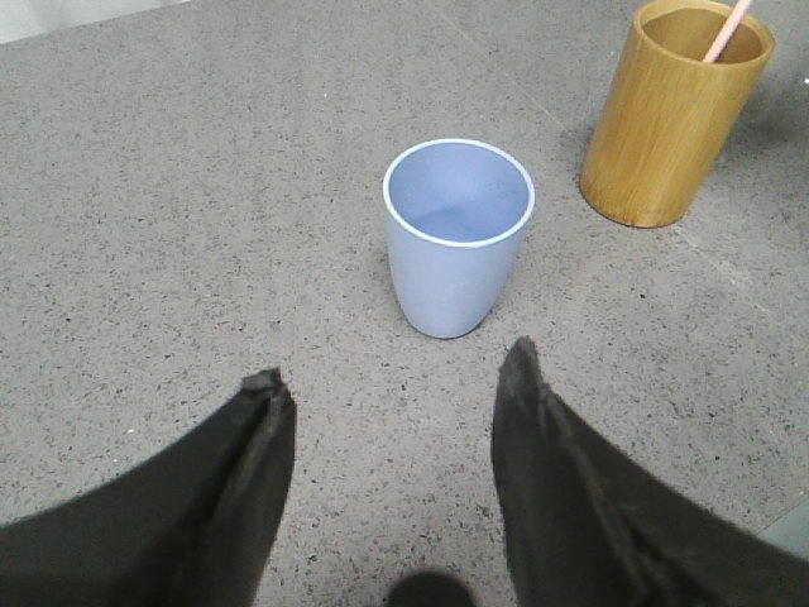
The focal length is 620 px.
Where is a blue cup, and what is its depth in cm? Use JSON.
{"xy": [459, 196], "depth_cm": 36.7}
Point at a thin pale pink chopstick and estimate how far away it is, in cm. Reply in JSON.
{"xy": [731, 25], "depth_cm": 38.5}
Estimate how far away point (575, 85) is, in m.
0.555
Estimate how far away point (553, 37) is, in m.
0.603
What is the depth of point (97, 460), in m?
0.334
